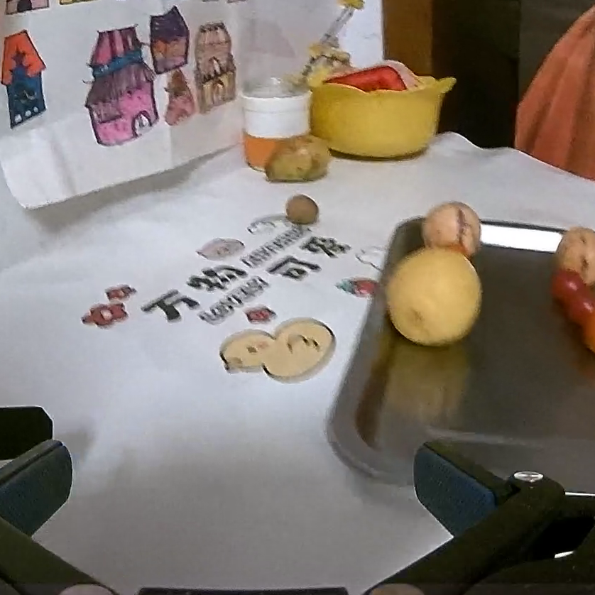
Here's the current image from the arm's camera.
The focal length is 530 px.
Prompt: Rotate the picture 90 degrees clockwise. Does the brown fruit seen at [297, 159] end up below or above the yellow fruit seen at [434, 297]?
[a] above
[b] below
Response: a

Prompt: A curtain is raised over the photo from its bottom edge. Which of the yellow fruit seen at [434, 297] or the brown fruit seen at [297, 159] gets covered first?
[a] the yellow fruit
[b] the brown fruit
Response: a

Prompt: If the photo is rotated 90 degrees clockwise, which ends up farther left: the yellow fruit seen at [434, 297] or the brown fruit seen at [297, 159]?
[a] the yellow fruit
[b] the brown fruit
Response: a

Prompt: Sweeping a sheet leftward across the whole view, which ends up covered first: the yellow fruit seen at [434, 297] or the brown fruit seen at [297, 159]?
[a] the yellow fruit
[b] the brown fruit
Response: a

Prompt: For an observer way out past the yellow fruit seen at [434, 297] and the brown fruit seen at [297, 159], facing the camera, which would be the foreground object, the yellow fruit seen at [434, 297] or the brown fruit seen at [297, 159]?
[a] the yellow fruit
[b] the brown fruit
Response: b

